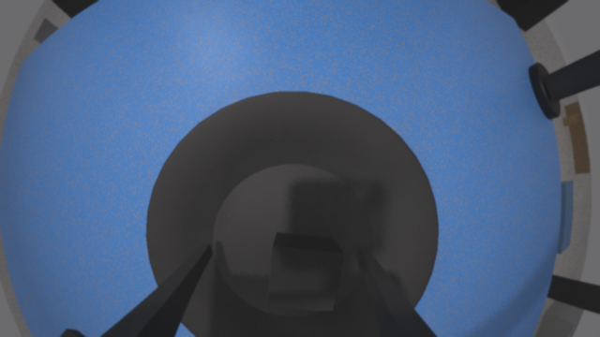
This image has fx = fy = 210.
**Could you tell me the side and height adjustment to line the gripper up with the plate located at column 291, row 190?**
Aligning the claw with the plate in the end effector's frame takes 4 millimetres right and 27 millimetres up.

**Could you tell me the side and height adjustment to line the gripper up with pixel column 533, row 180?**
Aligning the claw with pixel column 533, row 180 in the end effector's frame takes 288 millimetres right and 22 millimetres up.

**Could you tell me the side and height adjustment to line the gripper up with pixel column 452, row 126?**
Aligning the claw with pixel column 452, row 126 in the end effector's frame takes 133 millimetres right and 69 millimetres up.

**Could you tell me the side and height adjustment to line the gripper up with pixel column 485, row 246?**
Aligning the claw with pixel column 485, row 246 in the end effector's frame takes 178 millimetres right and 31 millimetres down.

